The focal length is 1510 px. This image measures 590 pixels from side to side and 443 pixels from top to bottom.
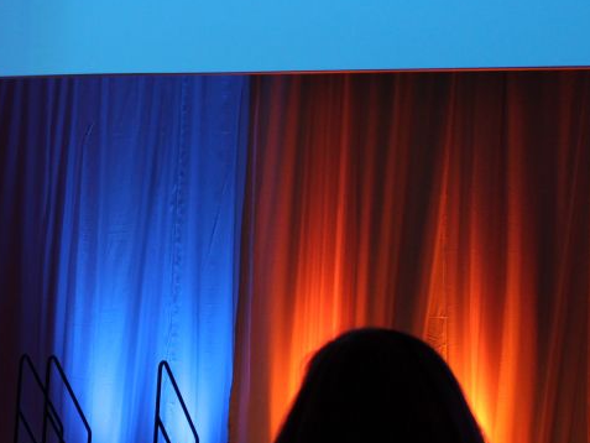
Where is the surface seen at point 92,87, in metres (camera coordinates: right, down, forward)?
(-1.26, -0.84, 9.35)

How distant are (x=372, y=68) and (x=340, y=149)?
2.94 m

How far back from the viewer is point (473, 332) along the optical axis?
8.48 metres

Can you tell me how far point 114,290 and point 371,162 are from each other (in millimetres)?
1793

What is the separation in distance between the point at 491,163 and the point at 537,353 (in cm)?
106

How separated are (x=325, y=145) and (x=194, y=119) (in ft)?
2.80

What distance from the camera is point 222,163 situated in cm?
902

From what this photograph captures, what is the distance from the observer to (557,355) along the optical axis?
8.32 meters

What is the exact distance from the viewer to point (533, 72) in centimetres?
848

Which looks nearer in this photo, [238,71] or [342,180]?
[238,71]

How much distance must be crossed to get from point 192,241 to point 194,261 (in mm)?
119

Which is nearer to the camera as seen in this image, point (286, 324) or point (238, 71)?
point (238, 71)

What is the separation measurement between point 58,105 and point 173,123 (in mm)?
802

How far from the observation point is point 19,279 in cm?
938

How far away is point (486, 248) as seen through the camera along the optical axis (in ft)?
27.9

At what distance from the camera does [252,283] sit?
29.0 feet

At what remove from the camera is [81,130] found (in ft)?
30.7

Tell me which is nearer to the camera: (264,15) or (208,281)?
(264,15)

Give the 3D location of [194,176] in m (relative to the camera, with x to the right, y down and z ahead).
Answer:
(-0.60, -0.27, 9.06)

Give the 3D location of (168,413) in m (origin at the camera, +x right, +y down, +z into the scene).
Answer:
(-0.74, 1.13, 8.97)

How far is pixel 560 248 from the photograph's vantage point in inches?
329
